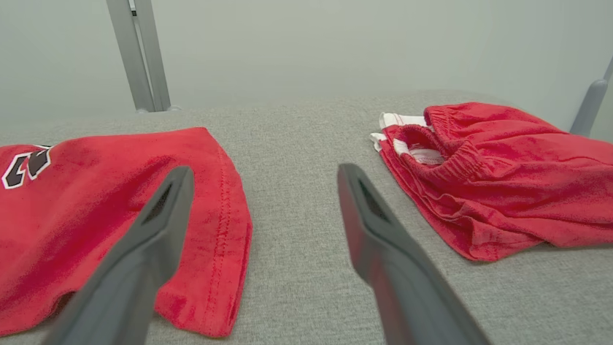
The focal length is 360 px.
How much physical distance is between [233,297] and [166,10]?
1.945 ft

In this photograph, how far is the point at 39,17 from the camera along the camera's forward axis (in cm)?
57.3

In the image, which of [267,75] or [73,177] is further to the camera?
[267,75]

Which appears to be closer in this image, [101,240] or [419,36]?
[101,240]

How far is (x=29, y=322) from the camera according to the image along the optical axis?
183 millimetres

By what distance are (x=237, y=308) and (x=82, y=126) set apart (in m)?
0.31

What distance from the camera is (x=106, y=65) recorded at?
2.120 feet

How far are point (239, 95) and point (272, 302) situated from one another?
0.58 meters

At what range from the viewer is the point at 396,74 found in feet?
2.54

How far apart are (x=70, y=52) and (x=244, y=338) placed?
2.215 ft

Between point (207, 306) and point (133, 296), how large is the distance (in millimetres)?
146

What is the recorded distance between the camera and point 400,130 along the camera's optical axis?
328mm

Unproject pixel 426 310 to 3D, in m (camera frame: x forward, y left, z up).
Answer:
(0.070, -0.021, -0.024)

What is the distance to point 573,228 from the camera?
0.852 feet

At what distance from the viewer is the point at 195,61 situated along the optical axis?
677mm

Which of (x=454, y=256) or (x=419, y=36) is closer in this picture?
(x=454, y=256)

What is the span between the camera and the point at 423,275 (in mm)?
76

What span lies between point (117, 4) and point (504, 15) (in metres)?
0.75

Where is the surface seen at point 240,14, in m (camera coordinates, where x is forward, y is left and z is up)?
(0.645, 0.123, 0.295)

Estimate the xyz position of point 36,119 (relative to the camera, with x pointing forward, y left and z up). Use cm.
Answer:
(67.3, 57.0, 11.0)

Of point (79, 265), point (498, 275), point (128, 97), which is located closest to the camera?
point (79, 265)

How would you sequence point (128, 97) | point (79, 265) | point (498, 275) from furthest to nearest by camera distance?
point (128, 97)
point (498, 275)
point (79, 265)

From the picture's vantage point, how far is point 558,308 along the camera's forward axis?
0.754ft
